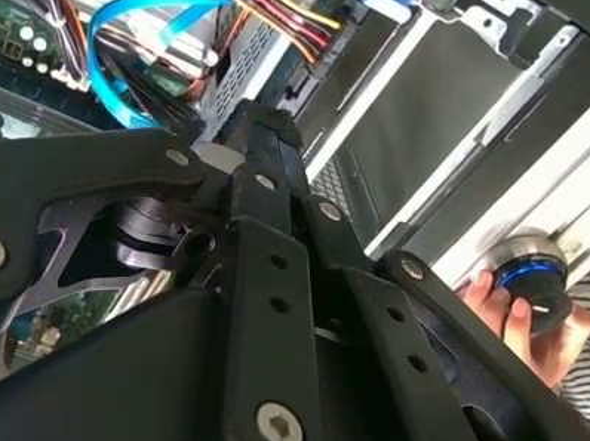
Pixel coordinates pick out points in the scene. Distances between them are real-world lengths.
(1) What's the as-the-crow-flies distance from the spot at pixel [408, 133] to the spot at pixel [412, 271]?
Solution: Around 20.0 cm
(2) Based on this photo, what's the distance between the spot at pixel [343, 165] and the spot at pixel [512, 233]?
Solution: Around 21.3 cm
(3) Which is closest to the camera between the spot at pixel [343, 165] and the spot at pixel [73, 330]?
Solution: The spot at pixel [343, 165]
